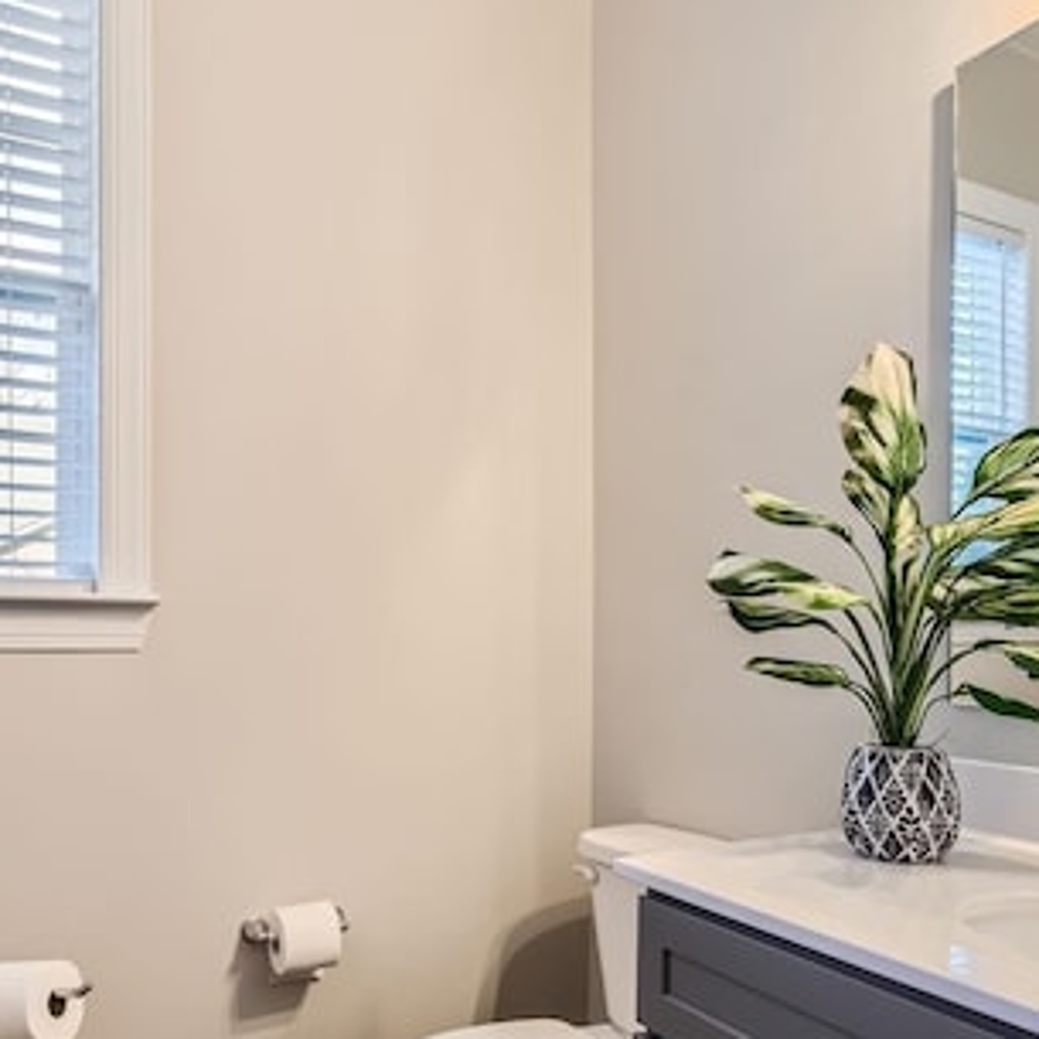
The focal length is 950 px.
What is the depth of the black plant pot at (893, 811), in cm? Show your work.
Endpoints: (840, 804), (962, 804)
Physical size ~ 15.6 cm
Size in the image = 962 - 840 = 122 px
Depth = focal length * physical size / size in the image = 950 * 15.6 / 122 = 121.5 cm
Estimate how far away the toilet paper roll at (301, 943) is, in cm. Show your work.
Endpoints: (267, 939), (345, 939)
Physical size ~ 14.5 cm
Size in the image = 345 - 267 = 78 px
Depth = focal length * physical size / size in the image = 950 * 14.5 / 78 = 176.6 cm
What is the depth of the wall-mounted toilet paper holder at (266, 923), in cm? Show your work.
Endpoints: (240, 931), (347, 916)
Physical size ~ 20.3 cm
Size in the image = sqrt((347 - 240)**2 + (931 - 916)**2) = 108 px
Depth = focal length * physical size / size in the image = 950 * 20.3 / 108 = 178.6 cm
